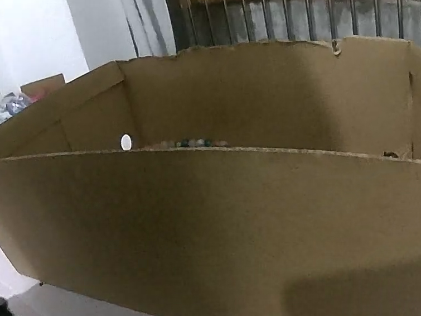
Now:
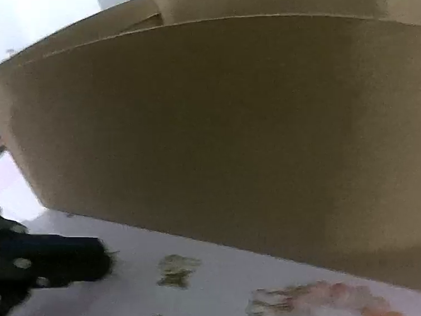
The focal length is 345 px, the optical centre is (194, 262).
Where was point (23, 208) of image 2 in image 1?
[2, 272]
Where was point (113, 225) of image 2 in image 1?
[75, 296]
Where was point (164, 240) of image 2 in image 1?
[119, 313]
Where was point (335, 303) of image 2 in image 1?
out of view
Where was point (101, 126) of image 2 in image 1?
[58, 220]
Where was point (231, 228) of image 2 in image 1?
[172, 308]
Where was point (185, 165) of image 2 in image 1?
[128, 258]
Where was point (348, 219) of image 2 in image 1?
[266, 306]
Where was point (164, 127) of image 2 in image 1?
[107, 228]
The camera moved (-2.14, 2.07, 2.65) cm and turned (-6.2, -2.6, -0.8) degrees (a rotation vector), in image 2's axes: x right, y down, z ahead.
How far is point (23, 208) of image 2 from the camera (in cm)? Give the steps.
Same point in image 1: (2, 272)
Lens distortion: too large to triangulate
Depth by eye ≈ 25.7 cm
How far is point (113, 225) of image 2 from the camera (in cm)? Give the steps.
Same point in image 1: (75, 296)
Lens distortion: too large to triangulate
Depth by eye ≈ 21.1 cm
